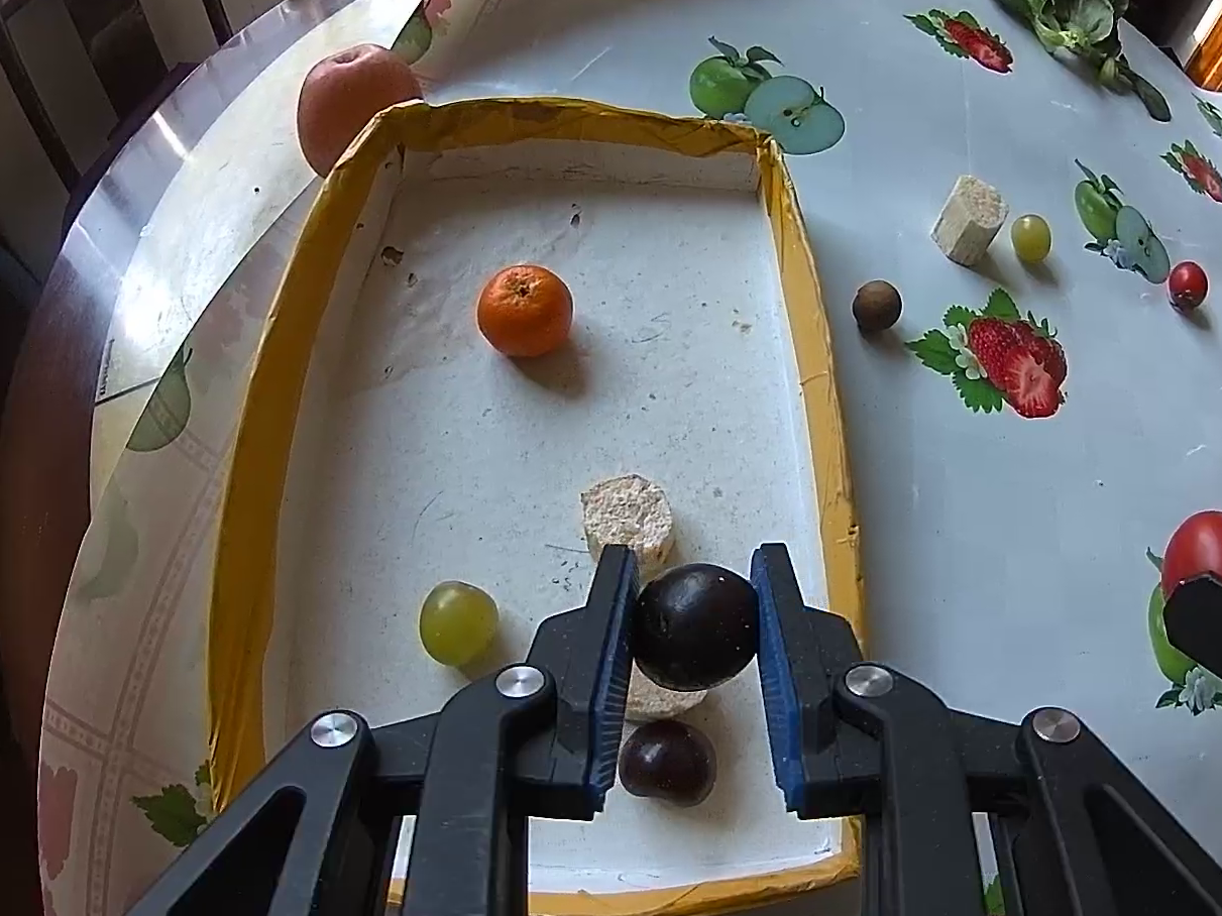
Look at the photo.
Input: Going straight to the brown longan from the green grape @ (458,621), does the wrist move toward the image's right or left side?
Output: right
Input: If the reddish apple tows the dark plum behind it, which way is the pair heading in the image, right or left?
Output: left
Input: Would the dark plum need a longer hook than the reddish apple to pull it in to the camera?
Output: no
Input: If this shot were printed on clear film and looked at from the back, would the brown longan appear on the right or left of the green grape @ (458,621)?
Output: left
